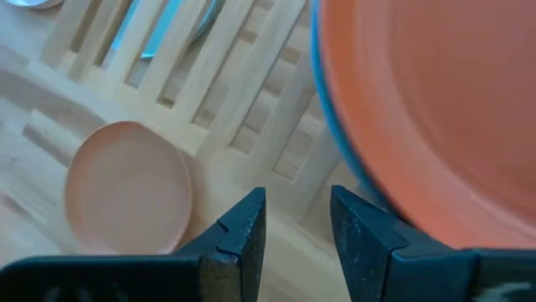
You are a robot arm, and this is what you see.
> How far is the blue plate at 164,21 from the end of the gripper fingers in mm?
146 mm from the fingertips.
